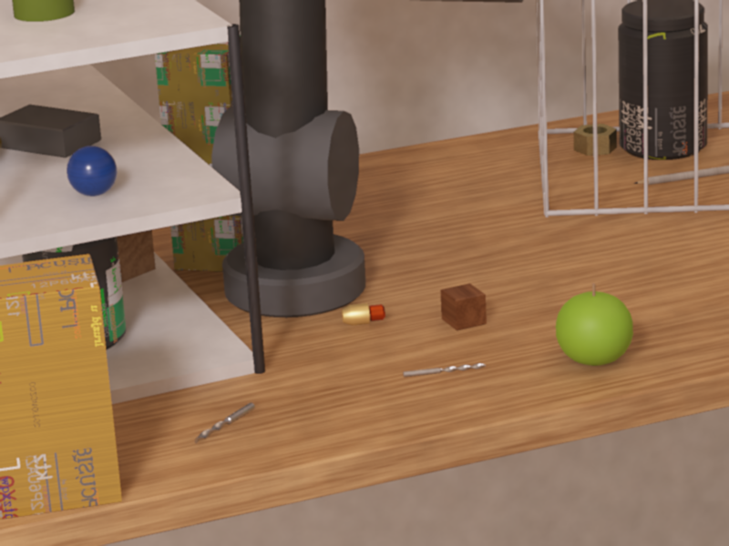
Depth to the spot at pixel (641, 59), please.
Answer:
216 centimetres
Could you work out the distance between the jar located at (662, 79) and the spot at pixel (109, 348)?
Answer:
67 centimetres
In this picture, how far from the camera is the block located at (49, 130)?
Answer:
182 centimetres
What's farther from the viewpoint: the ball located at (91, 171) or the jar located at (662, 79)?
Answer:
the jar
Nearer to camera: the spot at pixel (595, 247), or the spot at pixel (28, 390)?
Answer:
the spot at pixel (28, 390)
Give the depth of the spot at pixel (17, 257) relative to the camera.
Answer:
201 centimetres
